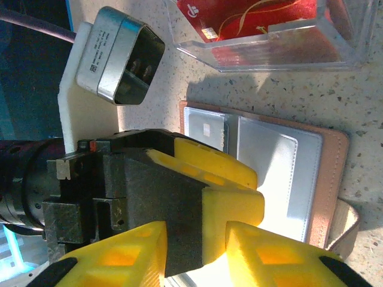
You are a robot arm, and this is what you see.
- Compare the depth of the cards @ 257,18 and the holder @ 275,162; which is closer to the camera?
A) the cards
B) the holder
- A)
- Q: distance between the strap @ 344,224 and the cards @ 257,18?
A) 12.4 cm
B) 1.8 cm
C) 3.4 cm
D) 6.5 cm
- A)
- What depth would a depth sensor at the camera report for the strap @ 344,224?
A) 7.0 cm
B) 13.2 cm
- B)
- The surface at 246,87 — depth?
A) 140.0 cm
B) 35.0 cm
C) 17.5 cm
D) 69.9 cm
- C)
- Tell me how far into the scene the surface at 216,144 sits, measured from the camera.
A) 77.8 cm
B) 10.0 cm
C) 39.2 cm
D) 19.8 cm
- D)
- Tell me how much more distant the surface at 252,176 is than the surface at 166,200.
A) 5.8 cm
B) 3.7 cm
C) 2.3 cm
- A)
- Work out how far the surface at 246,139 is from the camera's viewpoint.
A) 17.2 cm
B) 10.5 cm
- A)
